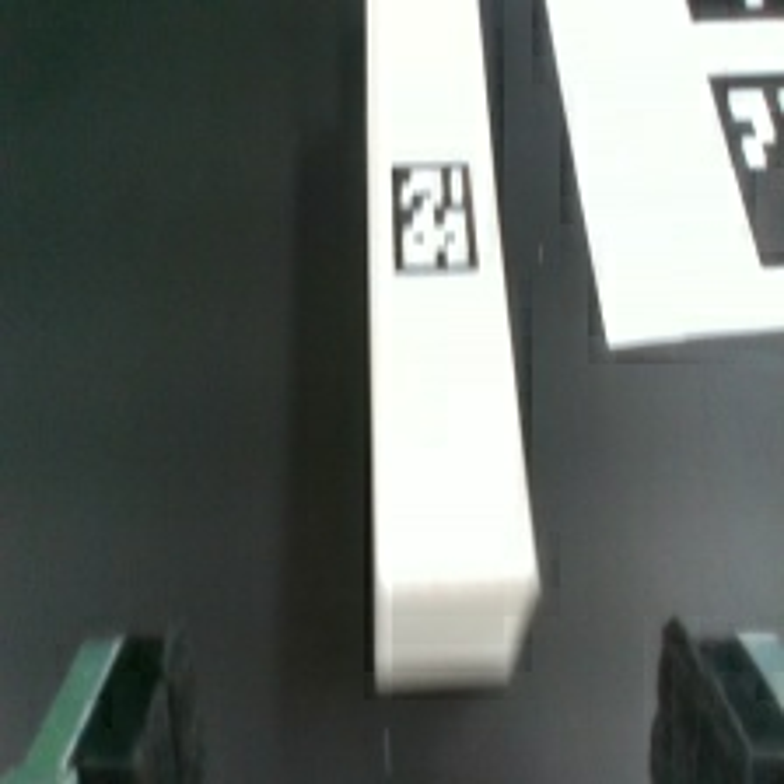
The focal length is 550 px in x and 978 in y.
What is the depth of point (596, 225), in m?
0.169
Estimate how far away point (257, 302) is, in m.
0.158
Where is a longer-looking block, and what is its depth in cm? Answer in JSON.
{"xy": [453, 533], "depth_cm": 10.4}
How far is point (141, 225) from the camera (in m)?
0.166
